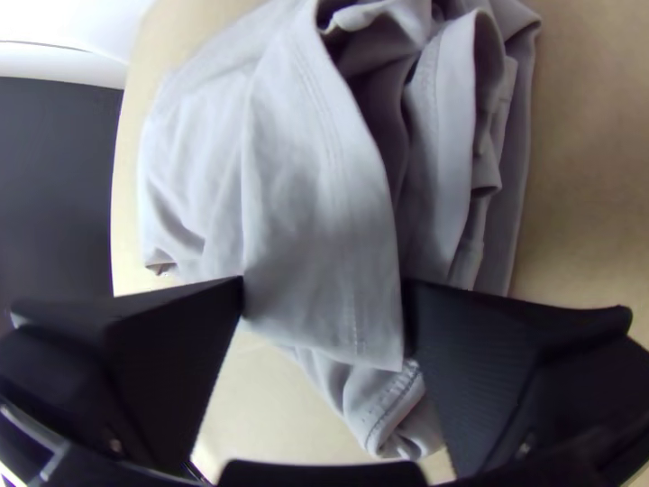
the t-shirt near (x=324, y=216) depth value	98 mm
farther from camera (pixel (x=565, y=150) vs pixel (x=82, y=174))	Pixel (x=82, y=174)
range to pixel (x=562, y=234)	97 mm
